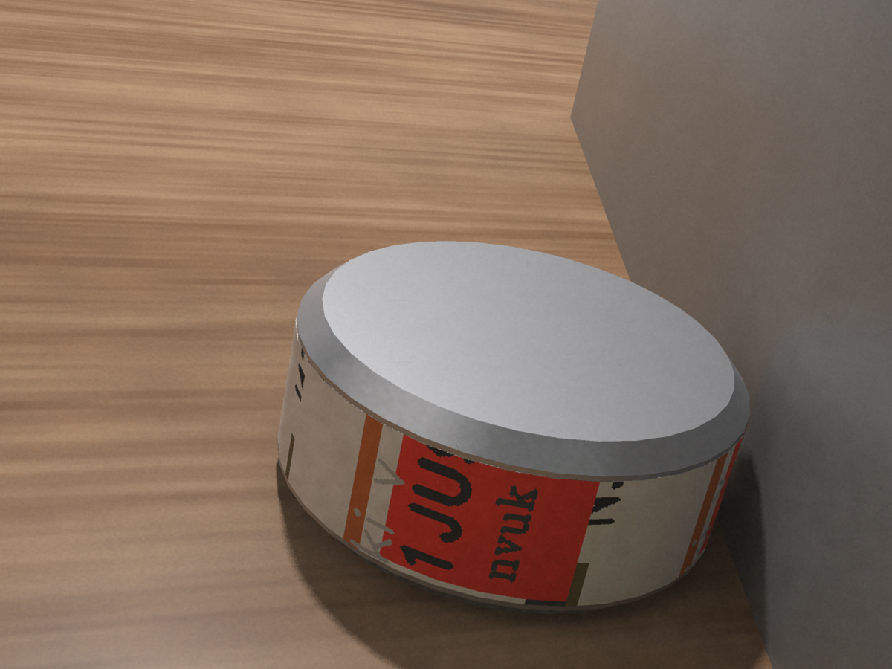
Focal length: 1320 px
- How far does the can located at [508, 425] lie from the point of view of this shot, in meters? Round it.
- 0.21 m
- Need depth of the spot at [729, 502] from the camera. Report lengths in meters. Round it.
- 0.26 m
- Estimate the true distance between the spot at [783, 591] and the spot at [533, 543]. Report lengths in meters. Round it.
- 0.05 m
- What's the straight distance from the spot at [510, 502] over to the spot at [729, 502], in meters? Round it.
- 0.07 m
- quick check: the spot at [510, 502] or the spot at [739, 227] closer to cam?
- the spot at [510, 502]
